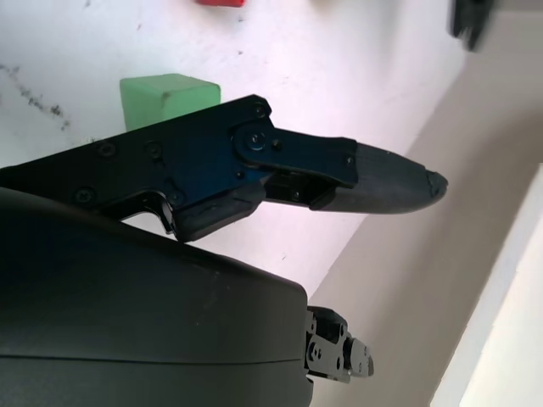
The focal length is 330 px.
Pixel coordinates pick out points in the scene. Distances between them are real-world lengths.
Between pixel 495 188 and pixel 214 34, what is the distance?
86.2 centimetres

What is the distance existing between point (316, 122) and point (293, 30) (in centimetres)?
12.9

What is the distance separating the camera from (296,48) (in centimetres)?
35.0

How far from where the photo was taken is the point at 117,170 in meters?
0.075

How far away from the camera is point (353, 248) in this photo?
0.750 meters

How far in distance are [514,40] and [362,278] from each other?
0.927 meters

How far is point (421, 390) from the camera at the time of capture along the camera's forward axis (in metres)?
0.674

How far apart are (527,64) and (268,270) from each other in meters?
1.053

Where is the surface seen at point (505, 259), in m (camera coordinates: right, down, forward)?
(0.449, 0.108, 0.655)

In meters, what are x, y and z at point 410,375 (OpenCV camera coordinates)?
(0.276, 0.359, 0.694)

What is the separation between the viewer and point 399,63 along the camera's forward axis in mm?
570

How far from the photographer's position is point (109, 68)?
0.706ft

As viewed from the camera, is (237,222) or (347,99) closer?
(237,222)

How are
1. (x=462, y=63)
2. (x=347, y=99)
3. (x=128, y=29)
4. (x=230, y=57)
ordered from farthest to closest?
(x=462, y=63), (x=347, y=99), (x=230, y=57), (x=128, y=29)

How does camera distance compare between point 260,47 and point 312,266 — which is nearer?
point 260,47

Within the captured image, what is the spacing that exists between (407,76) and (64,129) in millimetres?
595

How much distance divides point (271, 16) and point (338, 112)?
198 millimetres

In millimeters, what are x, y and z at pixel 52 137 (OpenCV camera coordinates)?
(-140, -41, 205)

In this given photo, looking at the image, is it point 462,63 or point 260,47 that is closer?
point 260,47

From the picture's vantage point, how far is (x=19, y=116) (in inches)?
7.39

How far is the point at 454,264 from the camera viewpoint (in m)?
0.796

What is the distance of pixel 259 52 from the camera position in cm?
31.2

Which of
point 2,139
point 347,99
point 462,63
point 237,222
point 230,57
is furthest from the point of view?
point 462,63
